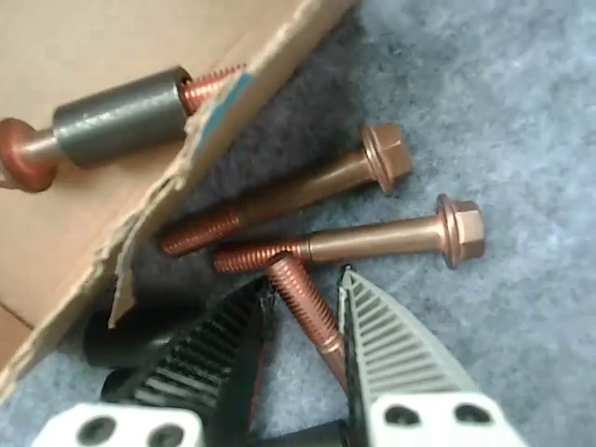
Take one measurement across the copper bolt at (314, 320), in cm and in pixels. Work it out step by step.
Actual size: about 1.0 cm
Endpoints: (302, 328), (331, 310)
Size in the image = sqrt((331 - 302)^2 + (328 - 310)^2) = 34 px
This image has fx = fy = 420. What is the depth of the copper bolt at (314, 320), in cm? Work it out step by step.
Distance from the camera = focal length * actual size / size in the image = 420 * 1.0 / 34 = 12.4 cm
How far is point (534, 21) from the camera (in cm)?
10.7
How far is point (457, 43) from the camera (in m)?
0.11
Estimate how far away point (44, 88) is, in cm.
12.5
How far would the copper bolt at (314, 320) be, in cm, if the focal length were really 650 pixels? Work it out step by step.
Distance from the camera = focal length * actual size / size in the image = 650 * 1.0 / 34 = 19.1 cm
